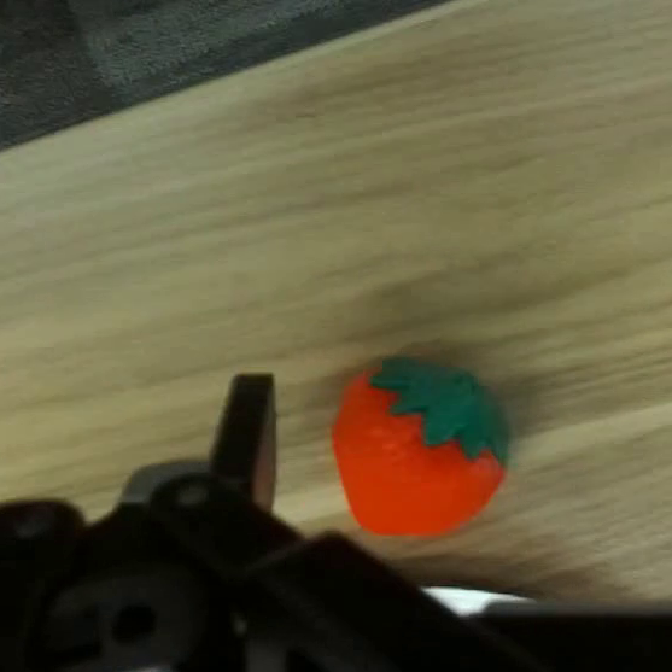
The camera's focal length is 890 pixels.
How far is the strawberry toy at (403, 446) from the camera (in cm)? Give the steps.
Physical size ~ 4.5 cm
Edge pixels: (332, 446), (508, 446)
Size in the image = 508 - 332 = 176 px
Depth = focal length * physical size / size in the image = 890 * 4.5 / 176 = 22.8 cm
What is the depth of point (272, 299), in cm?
24.5
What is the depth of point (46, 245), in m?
0.24
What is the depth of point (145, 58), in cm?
127.9
